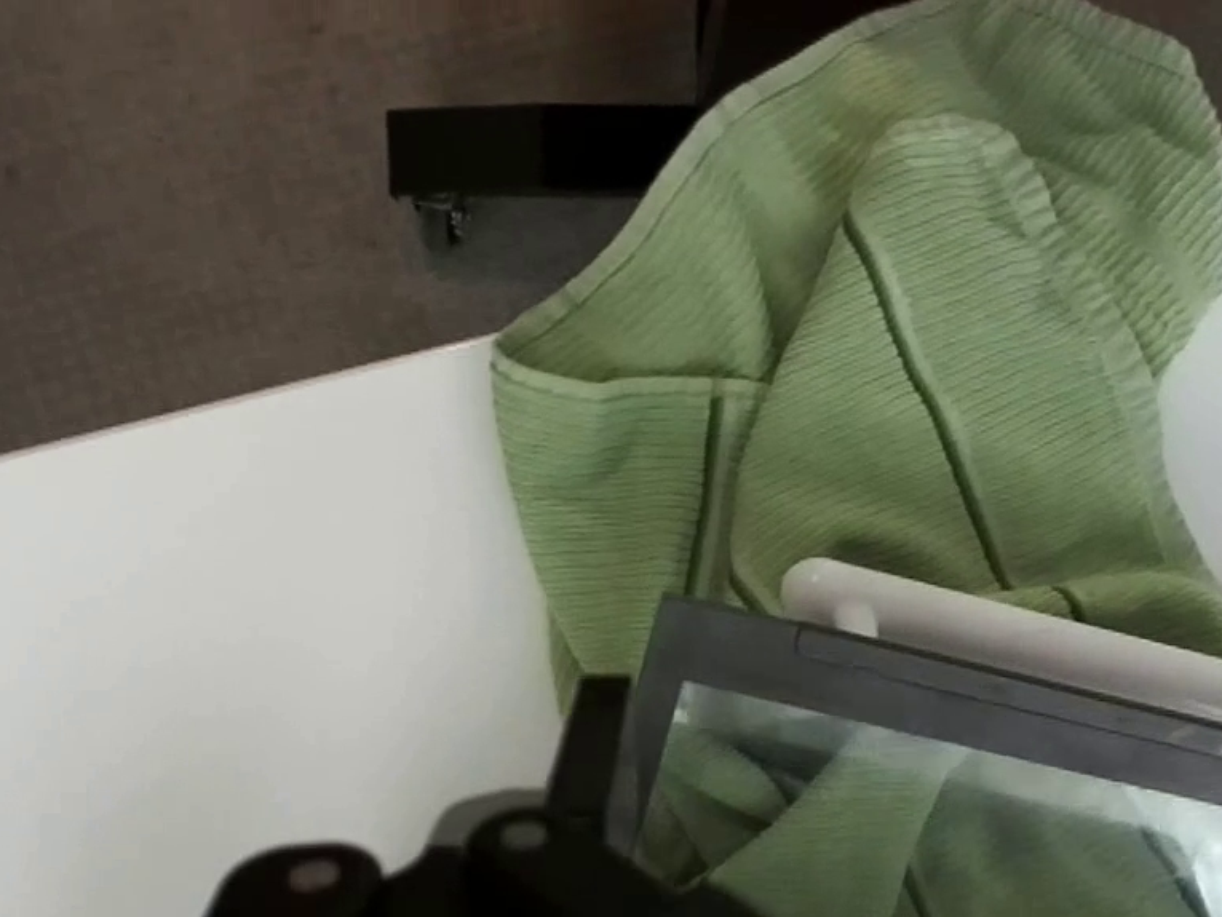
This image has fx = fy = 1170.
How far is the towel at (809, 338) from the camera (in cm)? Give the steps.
Actual span ≈ 23.4 cm
Edges: (496, 347), (1192, 328)
Span in pixels = sqrt((1192 - 496)^2 + (347 - 328)^2) = 696 px
Distance = focal length * actual span / span in pixels = 1170 * 23.4 / 696 = 39.3 cm
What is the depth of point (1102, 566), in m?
0.41
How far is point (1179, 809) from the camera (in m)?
0.40
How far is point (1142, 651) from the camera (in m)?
0.38
